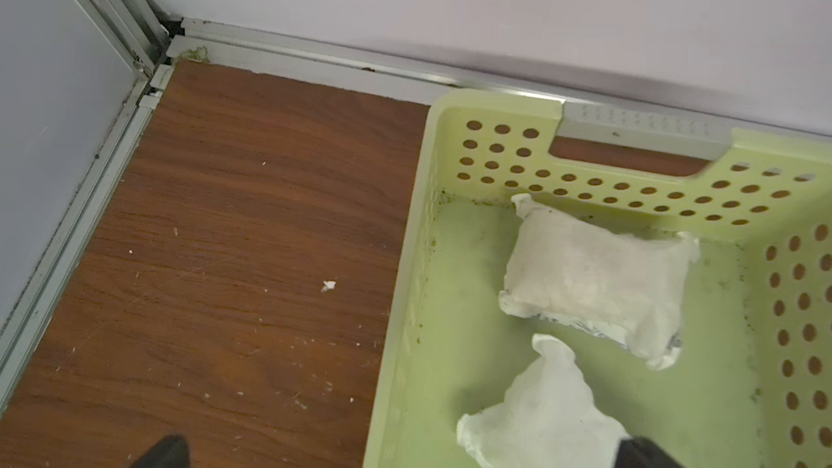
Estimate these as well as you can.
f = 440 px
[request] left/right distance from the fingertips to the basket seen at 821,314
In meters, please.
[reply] Just about 0.211 m to the right.
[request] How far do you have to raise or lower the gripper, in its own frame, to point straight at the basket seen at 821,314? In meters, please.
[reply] Shift 0.060 m down.
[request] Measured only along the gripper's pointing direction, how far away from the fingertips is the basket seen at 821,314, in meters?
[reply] Around 0.107 m forward.
